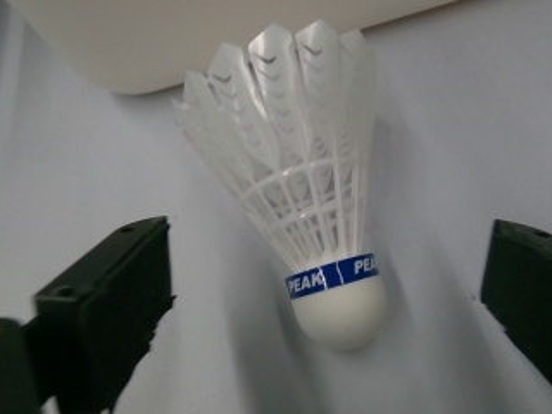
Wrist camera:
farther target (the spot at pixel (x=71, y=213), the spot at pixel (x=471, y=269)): the spot at pixel (x=71, y=213)
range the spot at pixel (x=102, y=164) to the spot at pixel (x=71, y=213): 2.4 cm
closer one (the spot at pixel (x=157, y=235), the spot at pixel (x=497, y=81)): the spot at pixel (x=157, y=235)
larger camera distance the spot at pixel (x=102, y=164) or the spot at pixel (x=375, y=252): the spot at pixel (x=102, y=164)
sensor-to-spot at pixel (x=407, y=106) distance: 14.8 cm
